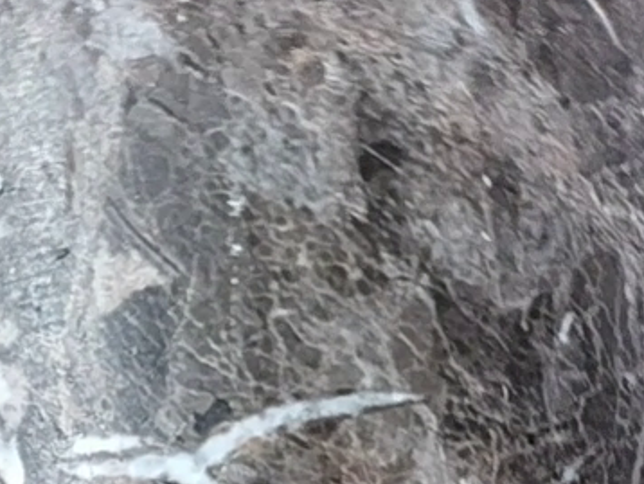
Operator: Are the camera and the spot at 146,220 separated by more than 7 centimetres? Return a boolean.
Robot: true
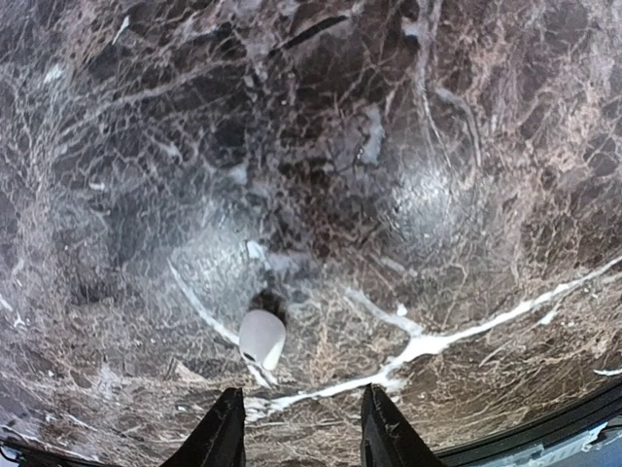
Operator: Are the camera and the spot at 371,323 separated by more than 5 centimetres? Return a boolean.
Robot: true
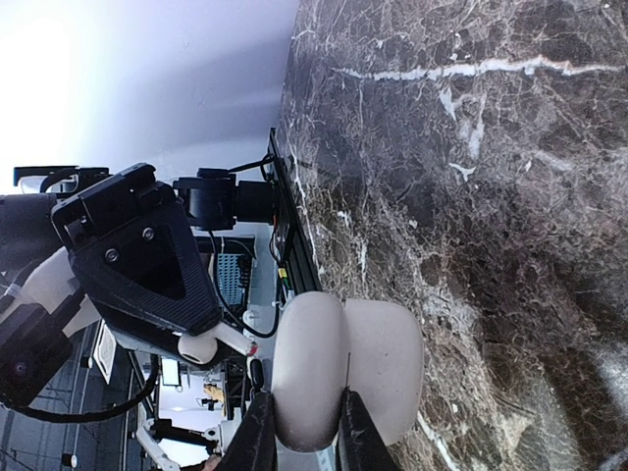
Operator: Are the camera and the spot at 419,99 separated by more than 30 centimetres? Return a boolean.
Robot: false
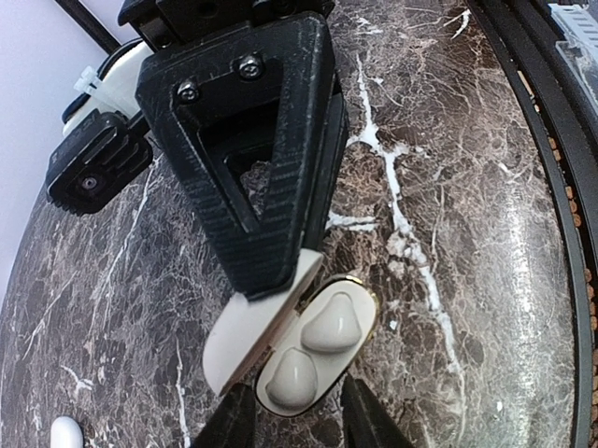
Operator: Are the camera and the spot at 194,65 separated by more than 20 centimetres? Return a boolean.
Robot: false
